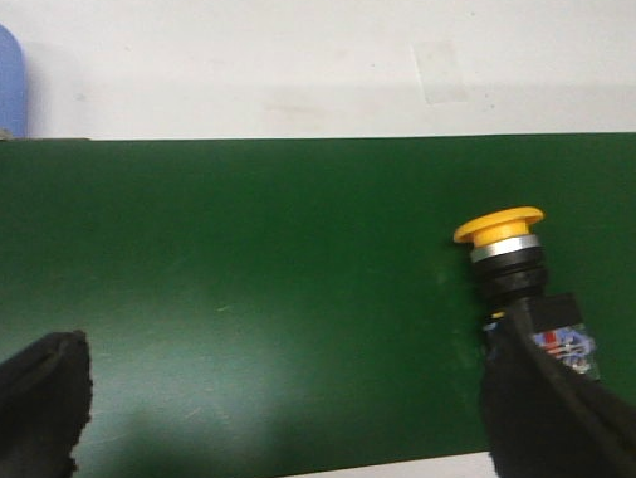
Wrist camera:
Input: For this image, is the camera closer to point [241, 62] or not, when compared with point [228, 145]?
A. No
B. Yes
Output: A.
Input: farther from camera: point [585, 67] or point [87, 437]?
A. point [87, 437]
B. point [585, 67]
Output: B.
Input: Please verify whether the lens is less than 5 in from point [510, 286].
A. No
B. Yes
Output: A.
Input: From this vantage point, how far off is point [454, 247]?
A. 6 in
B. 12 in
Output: B.
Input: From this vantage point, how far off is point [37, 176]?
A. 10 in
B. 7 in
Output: A.
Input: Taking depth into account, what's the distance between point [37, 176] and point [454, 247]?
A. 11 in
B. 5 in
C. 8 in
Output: C.
